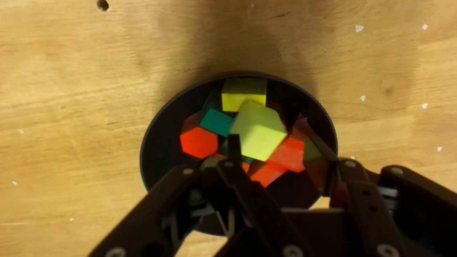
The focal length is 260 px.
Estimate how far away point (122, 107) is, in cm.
26.3
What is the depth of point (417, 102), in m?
0.281
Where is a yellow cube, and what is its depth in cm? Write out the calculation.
Pixel: (243, 90)
Edges: (221, 94), (265, 94)
Span in pixels = 265 - 221 = 44 px
Physical span ≈ 3.5 cm
Depth = focal length * physical span / span in pixels = 260 * 3.5 / 44 = 20.7 cm
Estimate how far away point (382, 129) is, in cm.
29.4
